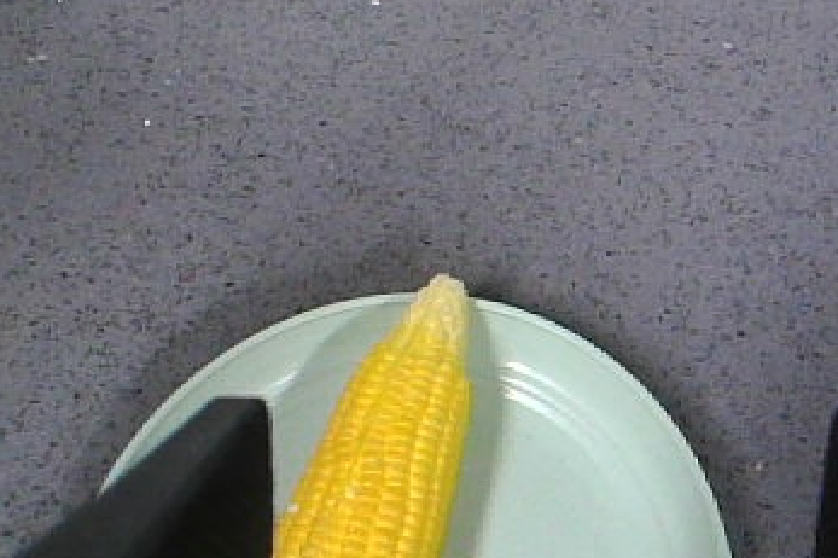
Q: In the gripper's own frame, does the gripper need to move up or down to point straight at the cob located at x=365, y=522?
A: Down.
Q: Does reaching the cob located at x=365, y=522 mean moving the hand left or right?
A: Left.
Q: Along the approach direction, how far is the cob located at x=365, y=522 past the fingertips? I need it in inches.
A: 6.9 in.
